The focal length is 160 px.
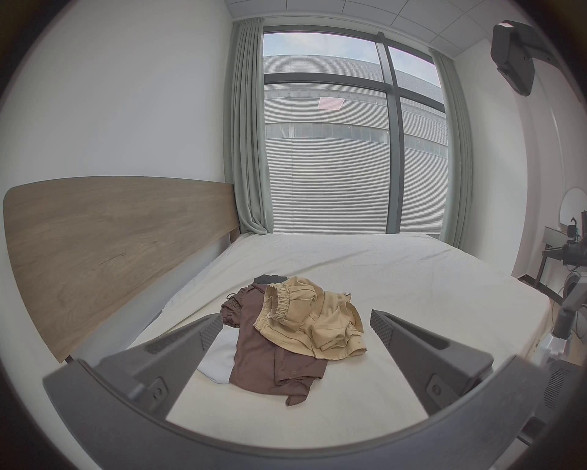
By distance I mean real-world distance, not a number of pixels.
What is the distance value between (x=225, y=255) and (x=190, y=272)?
0.272m

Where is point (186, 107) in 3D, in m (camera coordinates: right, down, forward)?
(-0.622, -0.743, 0.655)

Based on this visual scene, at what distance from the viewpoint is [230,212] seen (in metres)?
1.244

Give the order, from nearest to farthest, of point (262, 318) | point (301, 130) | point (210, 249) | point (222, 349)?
point (222, 349) → point (262, 318) → point (210, 249) → point (301, 130)

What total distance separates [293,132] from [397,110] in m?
1.124

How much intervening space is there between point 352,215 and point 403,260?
82.0 cm

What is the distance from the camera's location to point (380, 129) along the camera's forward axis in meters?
1.357

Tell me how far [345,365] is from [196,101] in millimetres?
1481

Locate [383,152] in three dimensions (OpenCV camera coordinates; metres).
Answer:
(0.953, -0.876, 1.423)

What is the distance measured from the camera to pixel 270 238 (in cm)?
133.8

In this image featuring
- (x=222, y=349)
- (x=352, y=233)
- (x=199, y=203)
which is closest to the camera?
(x=222, y=349)

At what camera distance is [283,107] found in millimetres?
1273

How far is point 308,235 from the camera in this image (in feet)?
4.674

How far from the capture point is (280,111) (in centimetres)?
128.5

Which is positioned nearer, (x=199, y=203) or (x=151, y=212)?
(x=151, y=212)

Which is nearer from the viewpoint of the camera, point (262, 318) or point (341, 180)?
point (262, 318)

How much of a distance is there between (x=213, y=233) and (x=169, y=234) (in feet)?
1.265

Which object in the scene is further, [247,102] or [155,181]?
[247,102]

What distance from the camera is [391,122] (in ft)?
4.251

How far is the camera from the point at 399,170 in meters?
1.344

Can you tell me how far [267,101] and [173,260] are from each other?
62.27 inches

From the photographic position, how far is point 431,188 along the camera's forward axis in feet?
4.609

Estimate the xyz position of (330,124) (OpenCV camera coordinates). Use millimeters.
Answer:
(364, -1081, 1337)
